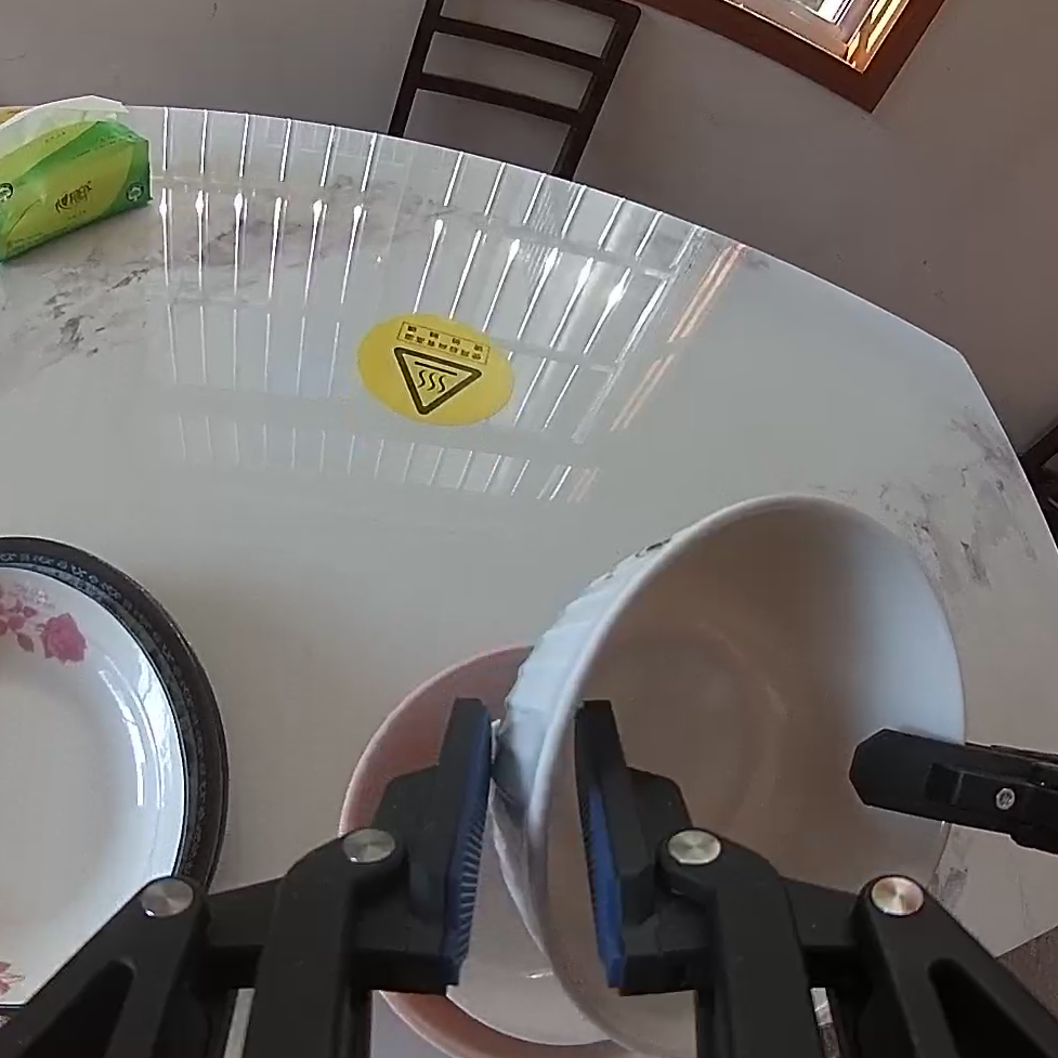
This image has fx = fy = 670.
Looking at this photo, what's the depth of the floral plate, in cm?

20.3 centimetres

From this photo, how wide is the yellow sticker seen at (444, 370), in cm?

9.9 centimetres

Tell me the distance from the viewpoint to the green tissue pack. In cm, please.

32.4 centimetres

